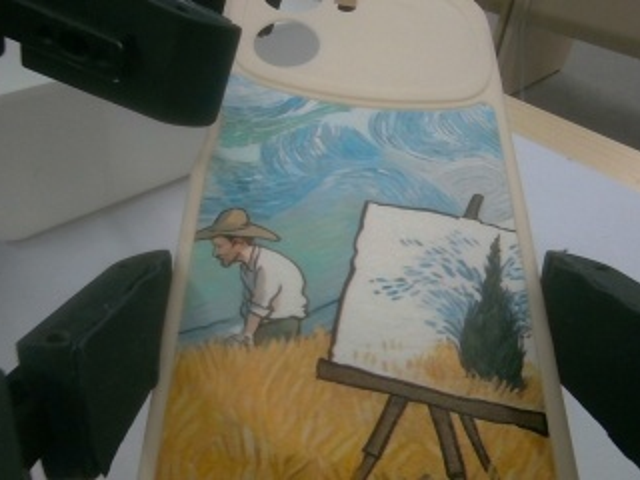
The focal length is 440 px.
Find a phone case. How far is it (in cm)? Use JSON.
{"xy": [359, 363], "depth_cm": 7.2}
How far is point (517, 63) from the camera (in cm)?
166.3
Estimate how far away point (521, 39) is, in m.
1.568
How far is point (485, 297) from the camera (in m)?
0.077
